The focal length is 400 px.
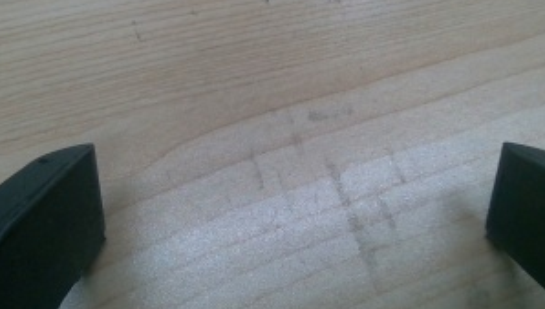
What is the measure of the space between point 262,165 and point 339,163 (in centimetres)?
2.0

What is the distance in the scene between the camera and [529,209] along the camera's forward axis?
76 mm

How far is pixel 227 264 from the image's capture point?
0.10 meters

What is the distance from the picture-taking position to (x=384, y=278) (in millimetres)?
96

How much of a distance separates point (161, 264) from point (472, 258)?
7.4cm

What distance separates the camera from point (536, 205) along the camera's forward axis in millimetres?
75

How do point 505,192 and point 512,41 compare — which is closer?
point 505,192

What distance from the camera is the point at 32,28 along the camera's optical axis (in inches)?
4.74

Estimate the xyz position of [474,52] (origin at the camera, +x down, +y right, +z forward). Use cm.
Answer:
(-3.1, 6.2, 12.3)

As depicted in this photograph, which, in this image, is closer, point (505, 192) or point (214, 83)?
point (505, 192)

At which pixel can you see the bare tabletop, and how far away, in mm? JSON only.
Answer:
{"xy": [231, 33], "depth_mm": 122}

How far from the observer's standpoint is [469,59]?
4.77 inches

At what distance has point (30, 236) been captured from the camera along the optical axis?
63mm

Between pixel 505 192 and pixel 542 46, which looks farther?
pixel 542 46

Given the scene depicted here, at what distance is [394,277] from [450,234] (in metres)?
0.02

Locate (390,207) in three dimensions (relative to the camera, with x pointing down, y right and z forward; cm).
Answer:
(1.3, 3.0, 10.2)

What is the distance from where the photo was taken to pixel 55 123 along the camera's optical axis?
0.11 metres

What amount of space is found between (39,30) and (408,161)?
0.388ft
